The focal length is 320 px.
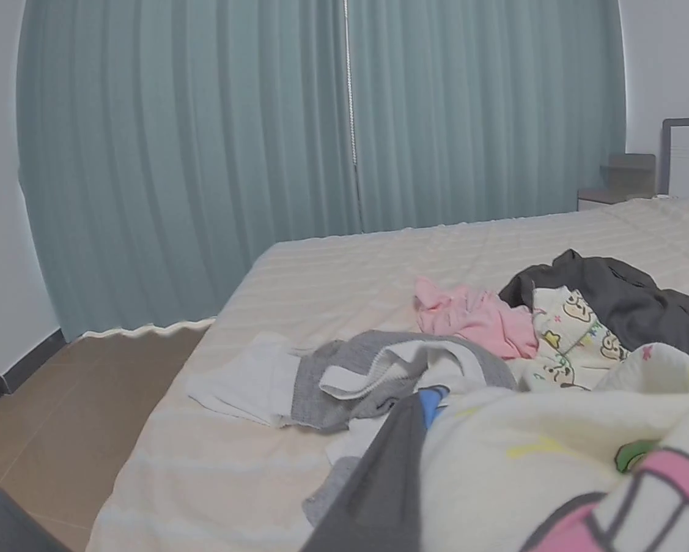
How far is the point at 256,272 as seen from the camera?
0.90 metres

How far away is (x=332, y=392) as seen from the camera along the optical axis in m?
0.30

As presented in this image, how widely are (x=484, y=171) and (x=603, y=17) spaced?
130.4 centimetres

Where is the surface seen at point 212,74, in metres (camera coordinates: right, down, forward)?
(-0.600, -0.813, 1.174)

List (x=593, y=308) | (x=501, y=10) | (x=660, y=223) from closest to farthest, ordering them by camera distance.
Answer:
(x=593, y=308), (x=660, y=223), (x=501, y=10)

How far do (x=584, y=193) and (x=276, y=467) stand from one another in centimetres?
195.8

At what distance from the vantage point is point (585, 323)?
0.27 metres

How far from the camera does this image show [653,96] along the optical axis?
101.1cm

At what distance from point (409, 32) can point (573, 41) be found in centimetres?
96.7

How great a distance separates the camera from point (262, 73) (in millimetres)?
1187

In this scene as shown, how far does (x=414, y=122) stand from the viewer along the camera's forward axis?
1291 millimetres

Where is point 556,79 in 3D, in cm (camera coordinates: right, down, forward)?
(106.9, -103.4, 121.1)

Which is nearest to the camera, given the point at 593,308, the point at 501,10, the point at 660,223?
the point at 593,308

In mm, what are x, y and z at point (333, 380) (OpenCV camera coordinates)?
(-13, 100, 306)

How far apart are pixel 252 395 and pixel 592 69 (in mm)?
2123

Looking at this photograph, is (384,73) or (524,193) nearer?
(384,73)

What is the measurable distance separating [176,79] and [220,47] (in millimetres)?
231

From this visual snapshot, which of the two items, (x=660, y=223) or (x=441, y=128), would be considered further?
(x=441, y=128)

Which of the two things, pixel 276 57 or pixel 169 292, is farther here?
pixel 169 292

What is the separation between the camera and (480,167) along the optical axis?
4.497 feet

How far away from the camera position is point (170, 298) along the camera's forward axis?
1.53 metres

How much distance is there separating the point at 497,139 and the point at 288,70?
1.02m

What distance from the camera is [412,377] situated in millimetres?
269
